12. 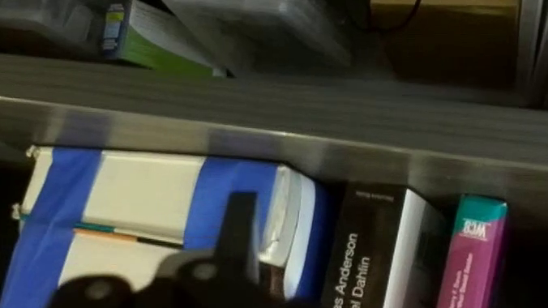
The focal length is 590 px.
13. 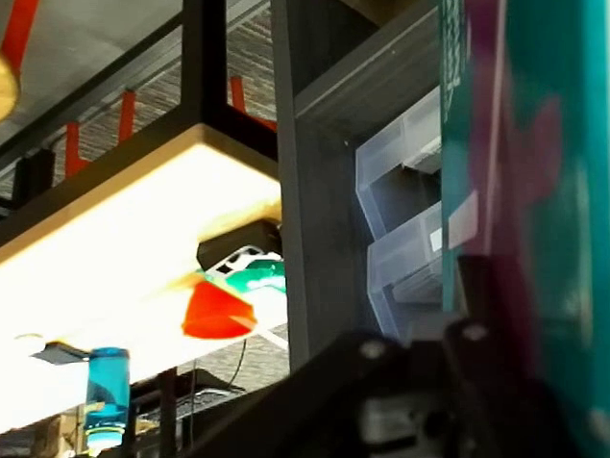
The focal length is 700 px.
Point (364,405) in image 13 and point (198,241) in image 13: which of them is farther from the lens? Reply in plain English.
point (198,241) in image 13
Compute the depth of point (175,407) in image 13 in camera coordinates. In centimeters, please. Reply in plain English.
The depth is 327.4 centimetres.
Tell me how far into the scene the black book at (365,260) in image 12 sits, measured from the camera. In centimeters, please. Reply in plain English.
That's 30.6 centimetres.
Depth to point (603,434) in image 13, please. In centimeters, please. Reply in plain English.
It's about 6.8 centimetres away.
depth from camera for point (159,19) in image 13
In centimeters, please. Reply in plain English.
The camera is 217.4 centimetres from point (159,19) in image 13.
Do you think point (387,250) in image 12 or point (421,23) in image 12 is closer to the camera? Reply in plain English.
The closer one is point (387,250) in image 12.
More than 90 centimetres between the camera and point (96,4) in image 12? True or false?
false
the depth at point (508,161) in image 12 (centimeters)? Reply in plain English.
I'd estimate 23.5 centimetres.
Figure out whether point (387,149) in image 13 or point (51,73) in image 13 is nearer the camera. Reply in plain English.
It's point (387,149) in image 13.
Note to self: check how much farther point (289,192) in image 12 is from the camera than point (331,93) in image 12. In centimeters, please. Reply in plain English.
My estimate is 4.3 centimetres.
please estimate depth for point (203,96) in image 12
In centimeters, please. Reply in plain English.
It's roughly 28.1 centimetres from the lens.
